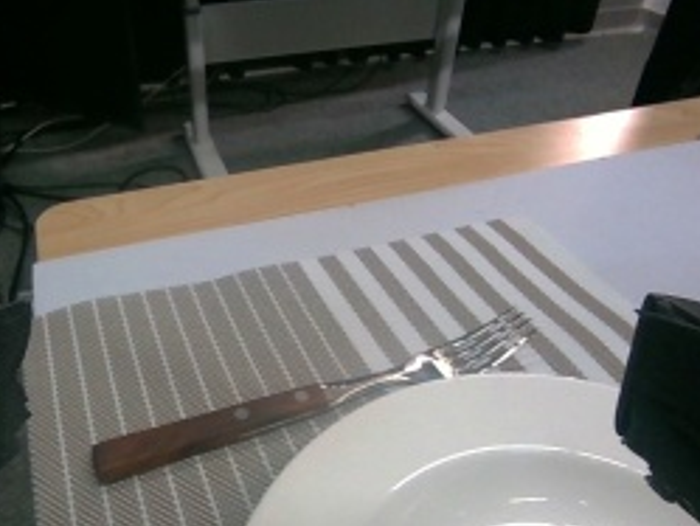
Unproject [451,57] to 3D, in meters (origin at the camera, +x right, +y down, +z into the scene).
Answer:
(0.272, -0.570, 1.785)

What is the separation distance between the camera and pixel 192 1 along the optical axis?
1433mm

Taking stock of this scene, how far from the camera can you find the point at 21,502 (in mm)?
830

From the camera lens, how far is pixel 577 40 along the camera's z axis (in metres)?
2.55

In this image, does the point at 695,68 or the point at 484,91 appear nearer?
the point at 695,68

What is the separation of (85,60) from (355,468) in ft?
5.20

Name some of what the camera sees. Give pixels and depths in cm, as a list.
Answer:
- wooden-handled steel fork (313, 400): 25.8 cm

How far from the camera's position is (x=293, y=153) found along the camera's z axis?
1.69 m

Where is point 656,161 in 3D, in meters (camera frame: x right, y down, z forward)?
(0.215, -0.071, 0.474)

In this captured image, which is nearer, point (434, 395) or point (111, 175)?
point (434, 395)

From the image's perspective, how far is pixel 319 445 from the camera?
20.8 cm

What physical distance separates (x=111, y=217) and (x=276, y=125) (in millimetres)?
1475

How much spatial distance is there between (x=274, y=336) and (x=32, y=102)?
5.784 ft

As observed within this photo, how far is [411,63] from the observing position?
2.27 metres

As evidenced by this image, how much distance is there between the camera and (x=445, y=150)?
51.0 cm

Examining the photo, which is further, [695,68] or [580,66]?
[580,66]

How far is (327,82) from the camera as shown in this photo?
209.9cm

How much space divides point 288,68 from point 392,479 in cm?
208.9
